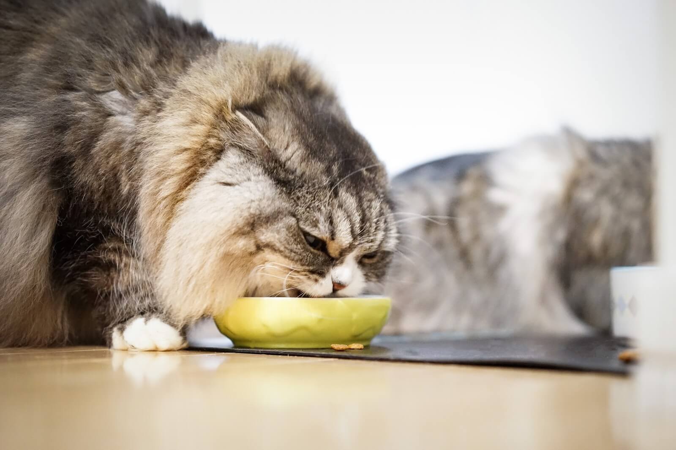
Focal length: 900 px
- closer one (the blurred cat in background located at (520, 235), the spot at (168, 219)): spot at (168, 219)
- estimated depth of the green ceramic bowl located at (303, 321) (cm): 65.4
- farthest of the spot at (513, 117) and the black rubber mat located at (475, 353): spot at (513, 117)
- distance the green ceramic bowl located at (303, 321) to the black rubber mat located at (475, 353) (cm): 12.7
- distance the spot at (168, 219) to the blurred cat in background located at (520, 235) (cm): 37.4
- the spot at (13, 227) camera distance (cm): 68.7
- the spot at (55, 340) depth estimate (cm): 72.3
